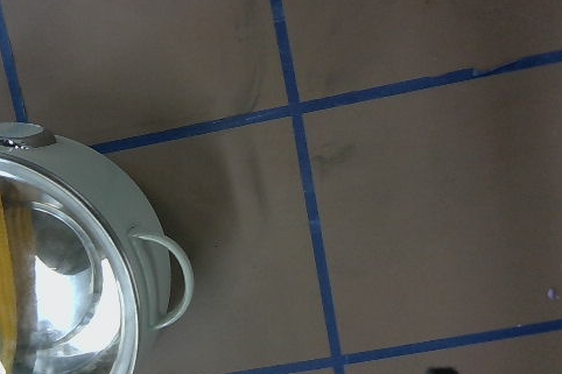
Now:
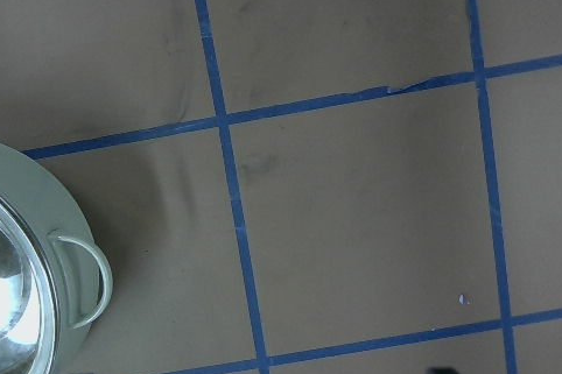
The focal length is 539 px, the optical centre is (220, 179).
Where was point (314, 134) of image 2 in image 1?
[393, 122]
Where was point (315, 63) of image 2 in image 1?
[395, 46]
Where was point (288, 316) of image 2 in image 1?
[365, 313]
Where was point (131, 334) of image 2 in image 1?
[201, 332]
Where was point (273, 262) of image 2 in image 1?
[349, 257]
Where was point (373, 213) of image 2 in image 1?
[457, 205]
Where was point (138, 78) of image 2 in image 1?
[206, 67]
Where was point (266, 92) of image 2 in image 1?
[342, 78]
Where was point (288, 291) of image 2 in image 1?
[365, 287]
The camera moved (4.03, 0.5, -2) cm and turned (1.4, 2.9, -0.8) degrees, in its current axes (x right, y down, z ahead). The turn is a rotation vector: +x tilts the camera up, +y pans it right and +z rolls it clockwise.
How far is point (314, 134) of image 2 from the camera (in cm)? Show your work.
In image 1: (393, 122)
Lens distortion: small
Without the rotation = (393, 122) rotated by (-1.4, -2.9, 0.8) degrees = (364, 138)
Parallax in x = 364 - 314 = 50 px
Pixels from centre = 364 - 220 = 144 px
Depth = (focal length × move right - pixels from centre × move ahead) / parallax = (539 × 4.03 - 144 × (-2)) / 50 = (2172.17 - (-288)) / 50 = 2460.17 / 50 = 49.2 cm
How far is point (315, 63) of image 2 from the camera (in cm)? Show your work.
In image 1: (395, 46)
Lens distortion: small
Without the rotation = (395, 46) rotated by (-1.4, -2.9, 0.8) degrees = (366, 64)
Parallax in x = 366 - 315 = 51 px
Pixels from centre = 366 - 220 = 146 px
Depth = (focal length × move right - pixels from centre × move ahead) / parallax = (539 × 4.03 - 146 × (-2)) / 51 = (2172.17 - (-292)) / 51 = 2464.17 / 51 = 48.3 cm
